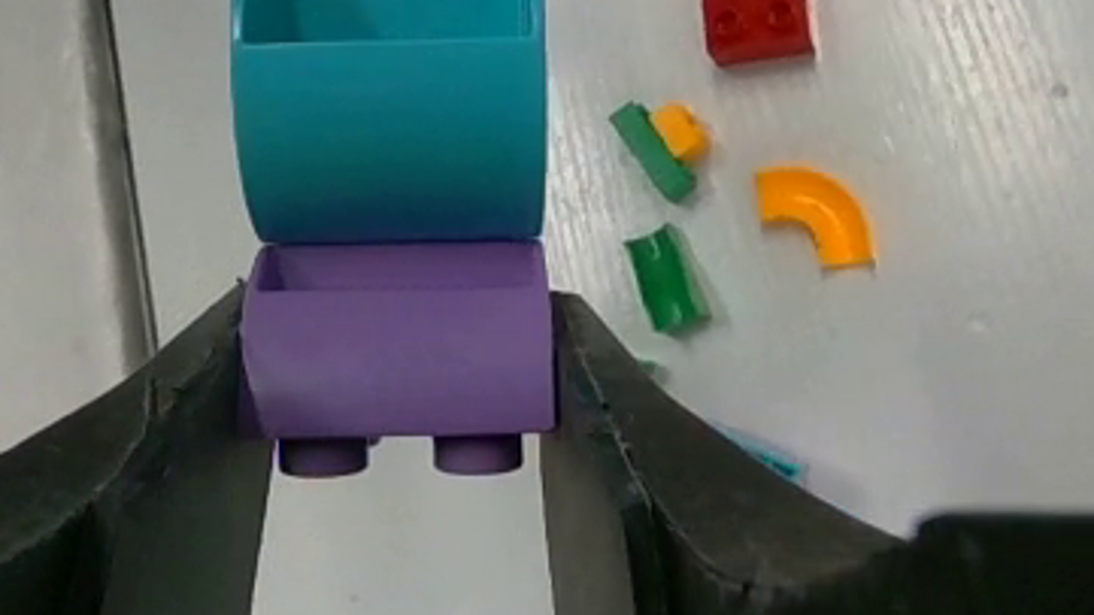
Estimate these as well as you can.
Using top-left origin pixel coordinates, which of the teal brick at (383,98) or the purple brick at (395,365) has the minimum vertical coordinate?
the teal brick
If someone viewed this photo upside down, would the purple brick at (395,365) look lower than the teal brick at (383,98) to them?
no
